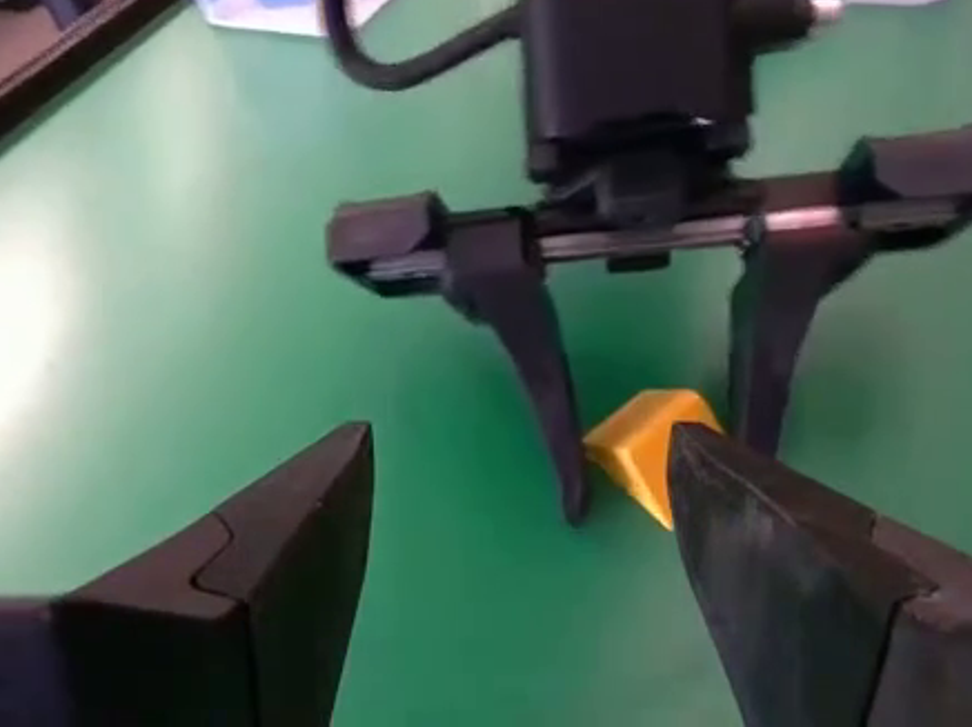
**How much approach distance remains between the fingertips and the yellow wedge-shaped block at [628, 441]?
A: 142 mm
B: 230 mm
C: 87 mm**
C

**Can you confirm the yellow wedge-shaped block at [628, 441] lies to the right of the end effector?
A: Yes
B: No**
A

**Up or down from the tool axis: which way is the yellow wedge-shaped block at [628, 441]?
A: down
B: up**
A

